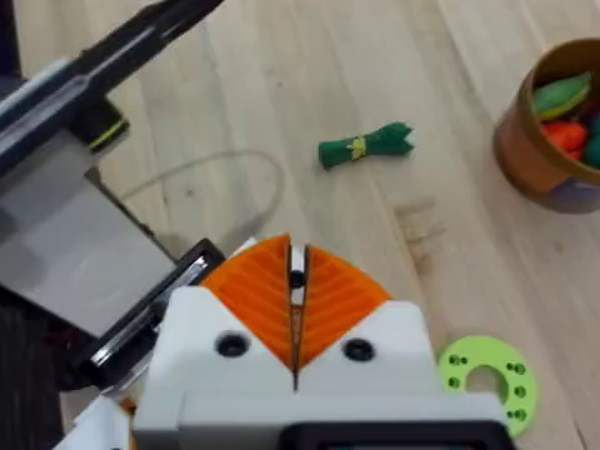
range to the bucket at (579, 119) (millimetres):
467
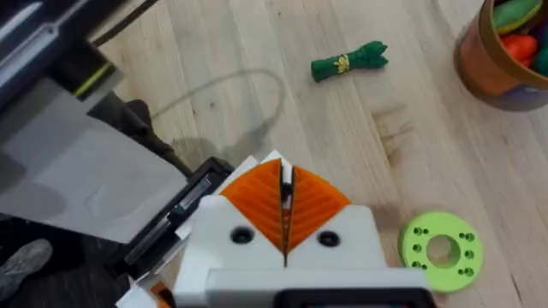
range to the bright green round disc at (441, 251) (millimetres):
375
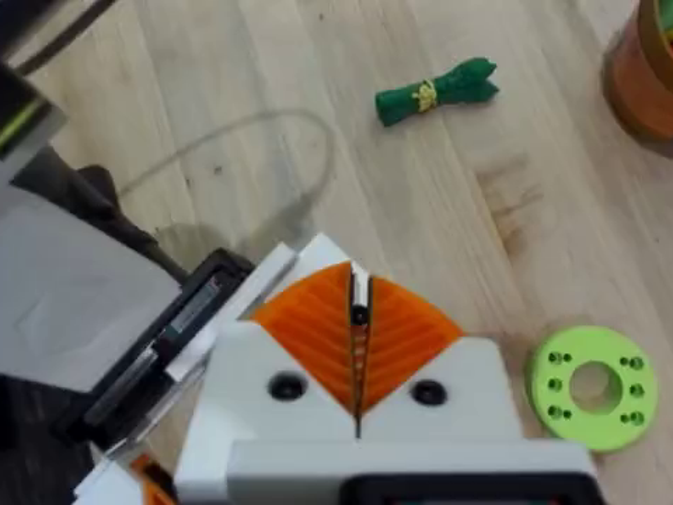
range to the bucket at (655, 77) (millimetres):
342
